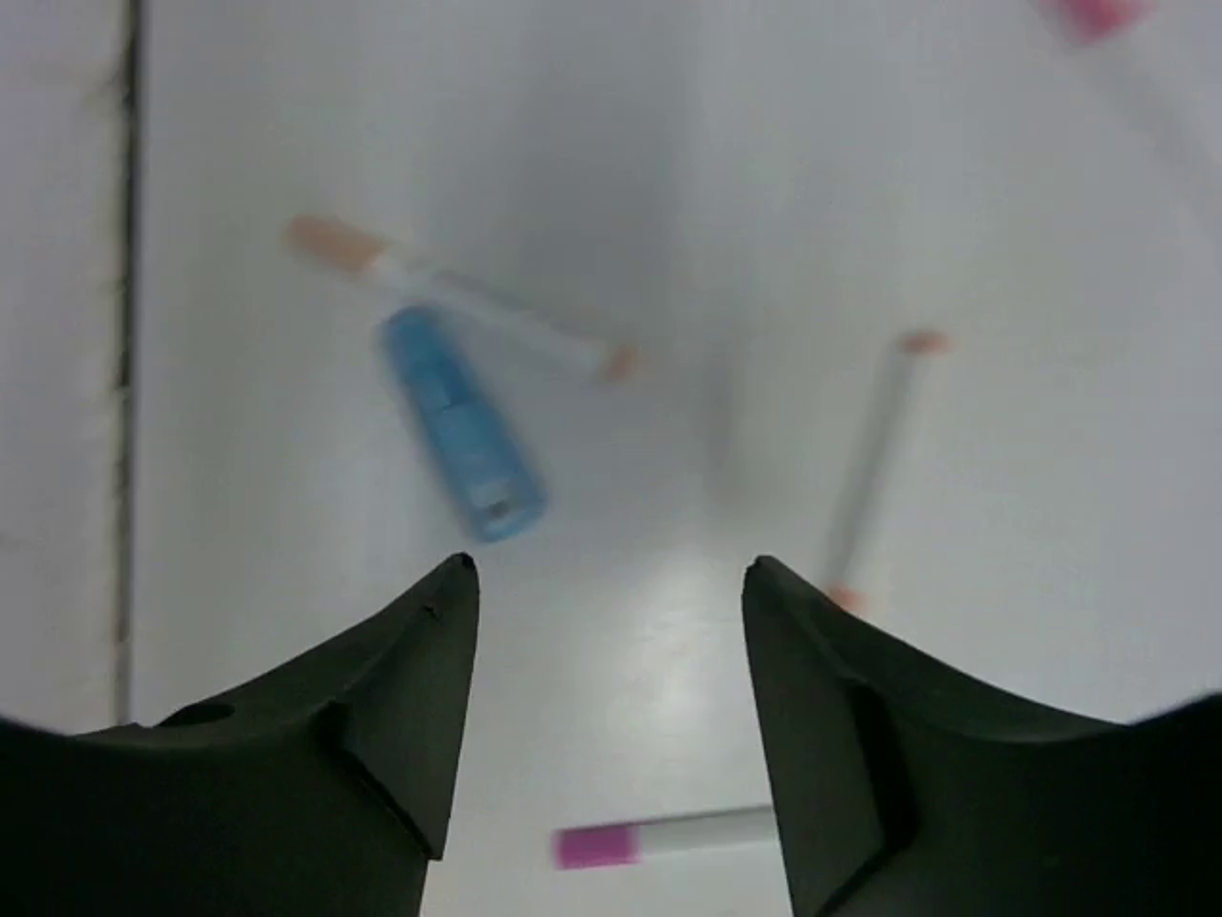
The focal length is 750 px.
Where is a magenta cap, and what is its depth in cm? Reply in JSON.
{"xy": [583, 849], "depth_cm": 27.8}
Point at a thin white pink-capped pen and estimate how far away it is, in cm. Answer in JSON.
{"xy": [631, 841], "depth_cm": 27.8}
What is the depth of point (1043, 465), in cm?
26.4
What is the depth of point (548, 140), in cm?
25.3
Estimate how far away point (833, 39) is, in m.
0.247
